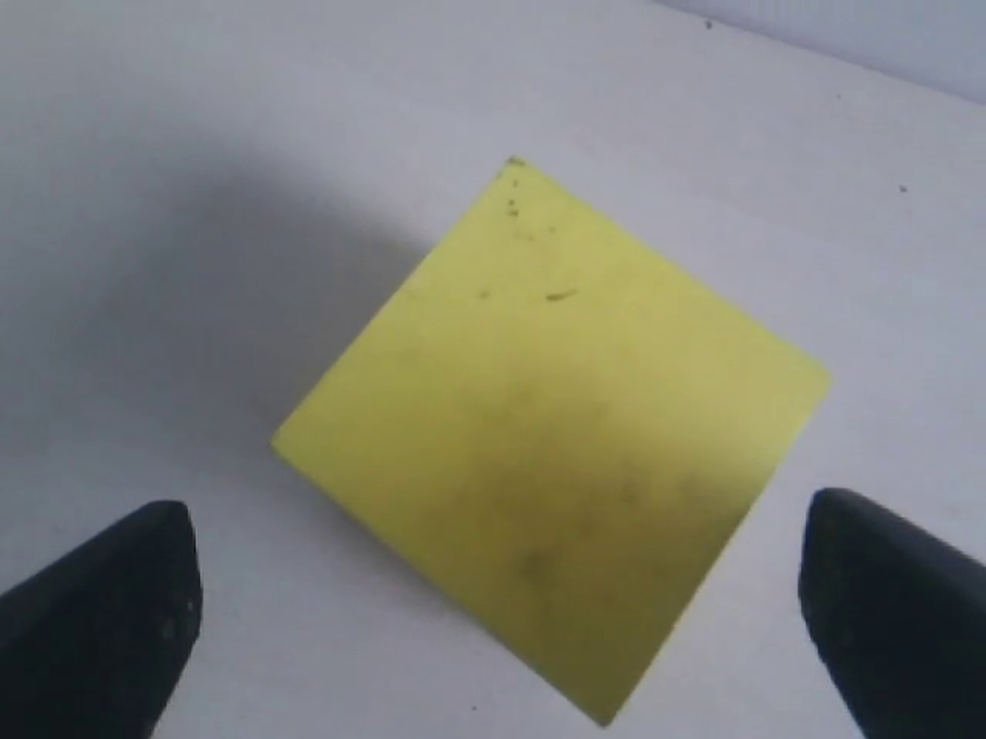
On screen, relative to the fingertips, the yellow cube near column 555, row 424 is higher.
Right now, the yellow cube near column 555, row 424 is 2.6 cm from the gripper tips.
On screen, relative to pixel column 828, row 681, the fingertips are higher.
